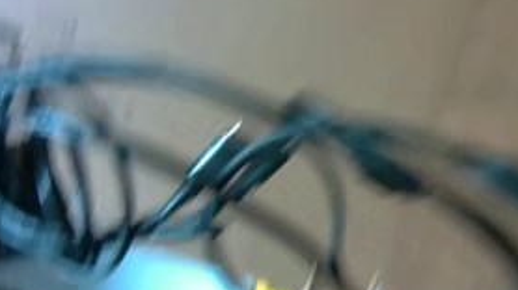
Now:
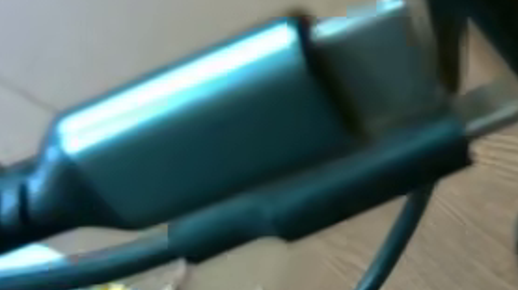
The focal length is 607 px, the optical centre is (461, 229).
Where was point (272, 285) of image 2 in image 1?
[374, 266]
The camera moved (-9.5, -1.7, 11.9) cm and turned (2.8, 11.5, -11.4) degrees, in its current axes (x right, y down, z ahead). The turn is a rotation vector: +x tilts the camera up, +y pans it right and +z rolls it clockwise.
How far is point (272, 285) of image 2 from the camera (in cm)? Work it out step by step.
Same point in image 1: (374, 266)
Lens distortion: small
With the camera's turn undone = (374, 266) rotated by (-2.8, -11.5, 11.4) degrees = (235, 267)
Disparity in x = 235 − 272 = -37 px
Pixels from centre = 235 − 461 = -226 px
Depth = (focal length × move right − pixels from centre × move ahead) ÷ disparity = (607 × (-9.5) − (-226) × 11.9) ÷ (-37) = (-5766.5 − (-2689.4)) ÷ (-37) = -3077.1 ÷ (-37) = 83.2 cm
